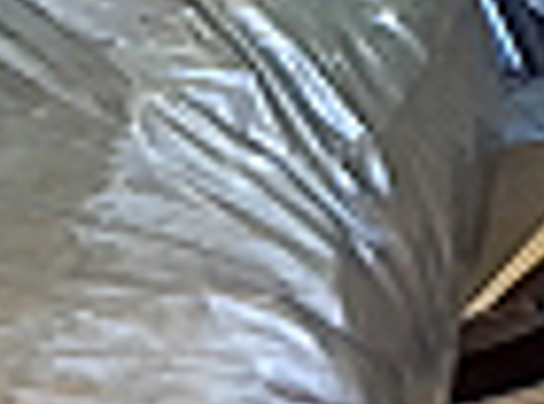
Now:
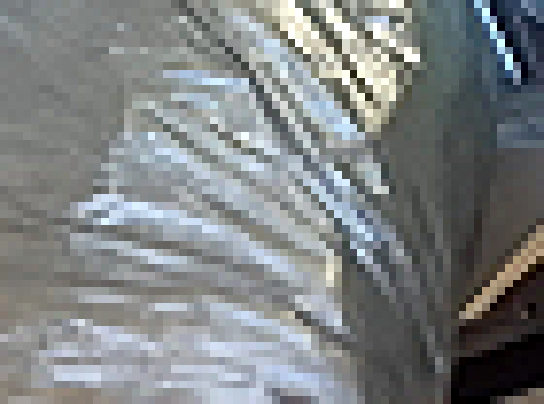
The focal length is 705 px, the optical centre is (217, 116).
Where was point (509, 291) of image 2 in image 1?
[517, 283]
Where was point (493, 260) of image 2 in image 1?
[501, 253]
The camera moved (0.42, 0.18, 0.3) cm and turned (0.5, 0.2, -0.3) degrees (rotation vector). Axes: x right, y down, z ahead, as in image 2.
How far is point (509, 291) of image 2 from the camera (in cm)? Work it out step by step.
In image 1: (517, 283)
Lens distortion: small
Without the rotation = (517, 283) rotated by (-0.5, -0.2, 0.3) degrees = (514, 291)
Disparity in x = 514 - 509 = 5 px, too small to triangulate
Depth ≈ 30.0 cm
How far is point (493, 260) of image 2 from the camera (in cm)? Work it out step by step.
In image 1: (501, 253)
Lens distortion: small
Without the rotation = (501, 253) rotated by (-0.5, -0.2, 0.3) degrees = (498, 261)
Disparity in x = 498 - 493 = 5 px, too small to triangulate
Depth ≈ 29.4 cm
